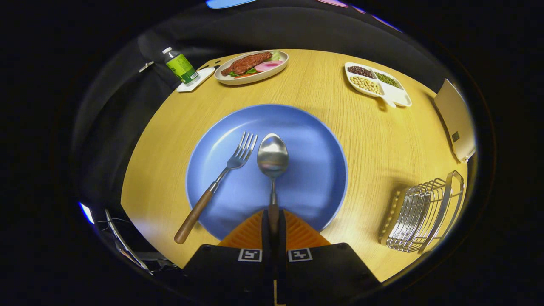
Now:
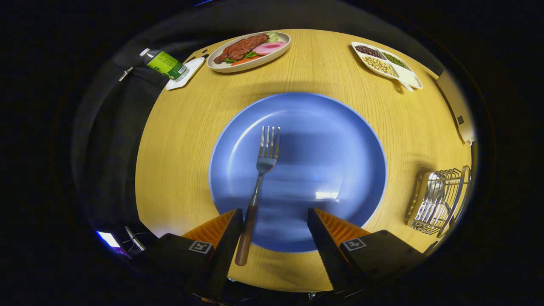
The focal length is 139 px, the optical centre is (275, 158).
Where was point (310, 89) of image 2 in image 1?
[292, 105]
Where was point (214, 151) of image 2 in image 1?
[197, 146]
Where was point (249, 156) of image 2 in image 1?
[225, 154]
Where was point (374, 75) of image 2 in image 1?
[357, 94]
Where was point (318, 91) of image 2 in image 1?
[298, 106]
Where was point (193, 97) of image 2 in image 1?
[196, 102]
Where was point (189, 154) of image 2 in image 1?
[180, 148]
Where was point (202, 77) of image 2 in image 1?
[208, 86]
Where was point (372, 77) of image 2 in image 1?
[355, 95]
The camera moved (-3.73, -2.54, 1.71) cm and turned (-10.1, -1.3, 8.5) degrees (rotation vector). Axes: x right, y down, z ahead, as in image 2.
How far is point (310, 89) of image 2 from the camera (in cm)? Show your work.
In image 1: (292, 105)
Lens distortion: too large to triangulate
Depth by eye ≈ 17.6 cm
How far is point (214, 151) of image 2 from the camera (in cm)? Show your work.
In image 1: (197, 146)
Lens distortion: too large to triangulate
Depth by eye ≈ 15.3 cm
